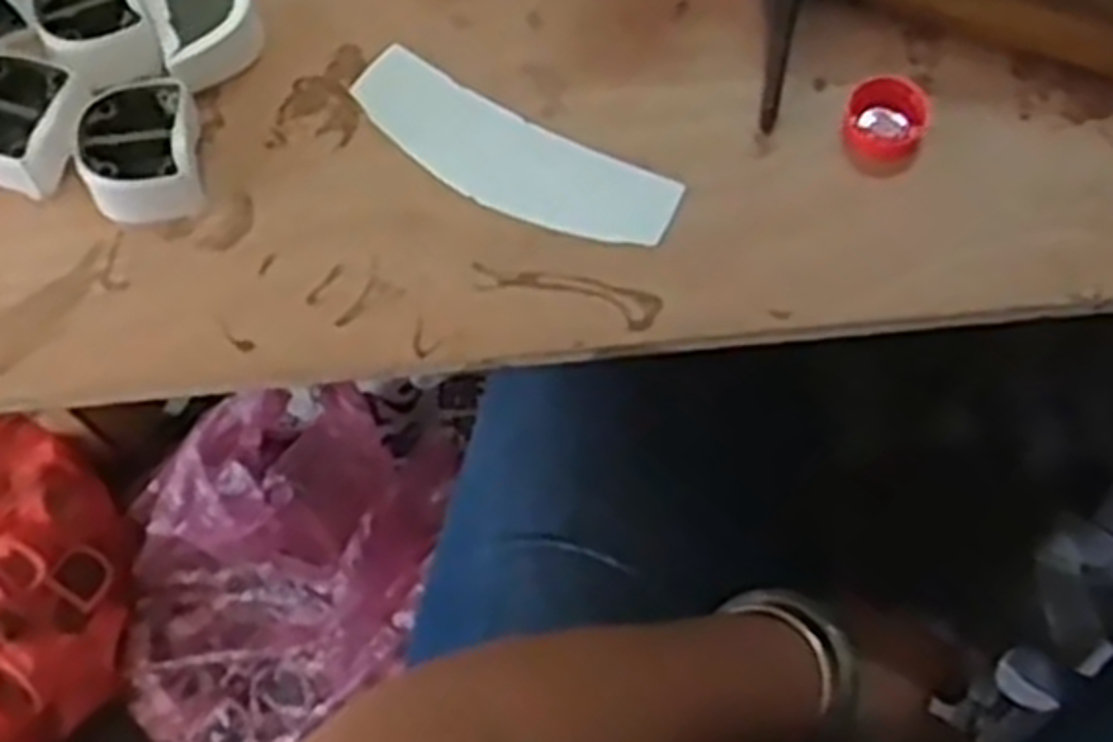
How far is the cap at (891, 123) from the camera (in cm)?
51.4
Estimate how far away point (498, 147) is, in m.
0.530
